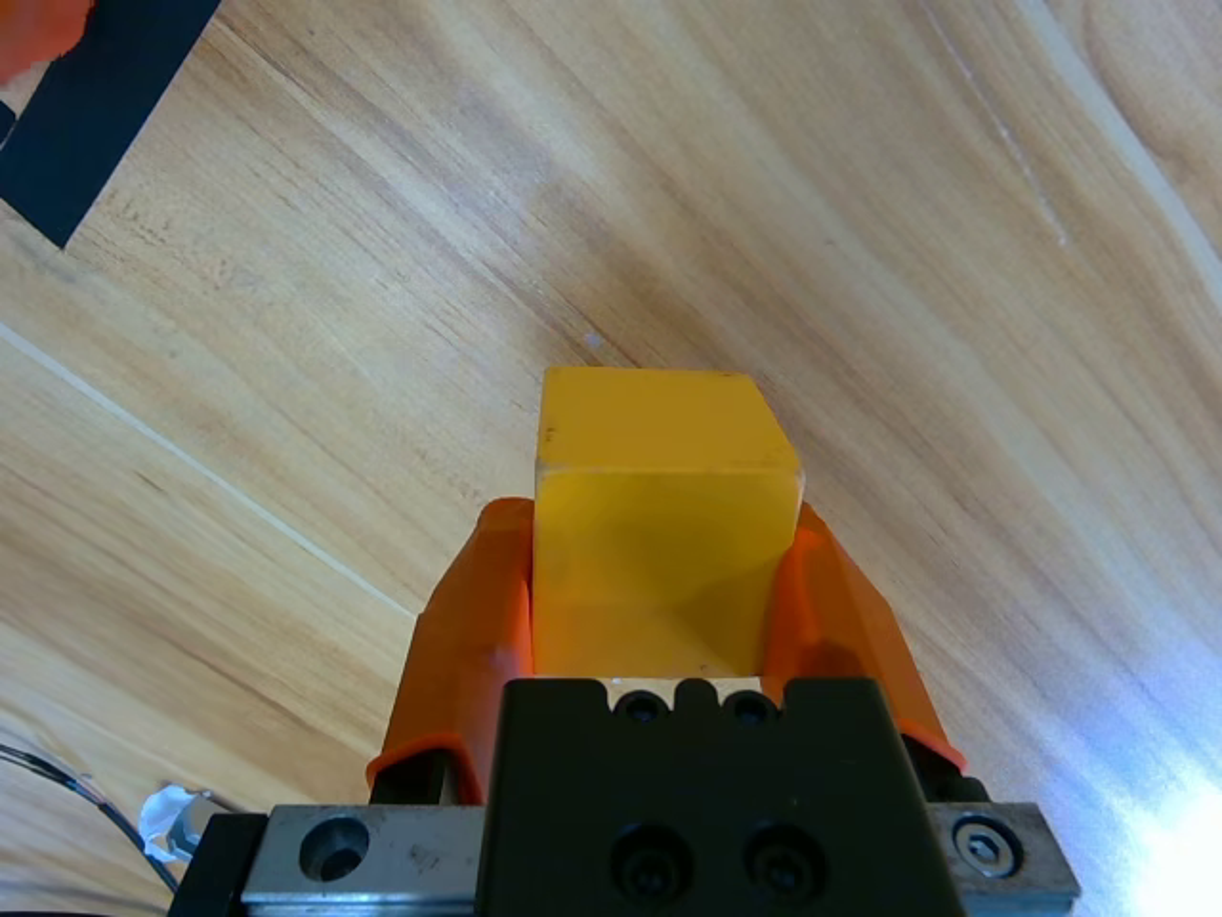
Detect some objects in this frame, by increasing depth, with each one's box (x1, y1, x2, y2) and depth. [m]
1. orange object: [367, 499, 533, 804], 0.104 m
2. orange object: [762, 504, 966, 770], 0.106 m
3. black tape strip: [0, 0, 220, 248], 0.161 m

